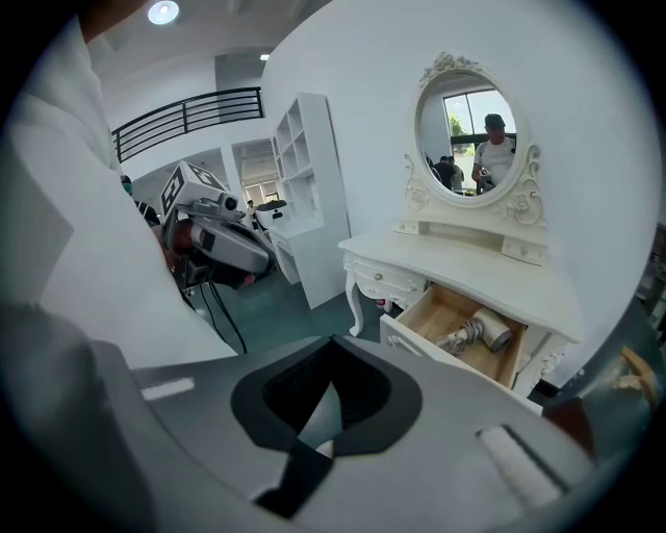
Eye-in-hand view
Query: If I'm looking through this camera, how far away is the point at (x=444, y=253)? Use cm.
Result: 54.2 cm.
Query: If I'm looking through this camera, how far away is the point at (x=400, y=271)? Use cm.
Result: 56.8 cm.
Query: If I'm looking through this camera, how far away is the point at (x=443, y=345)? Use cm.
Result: 32.2 cm.
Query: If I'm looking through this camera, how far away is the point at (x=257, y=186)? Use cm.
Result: 397.8 cm.
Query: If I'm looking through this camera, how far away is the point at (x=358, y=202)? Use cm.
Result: 127.1 cm.
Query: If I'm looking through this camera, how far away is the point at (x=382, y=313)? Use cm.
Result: 132.1 cm.
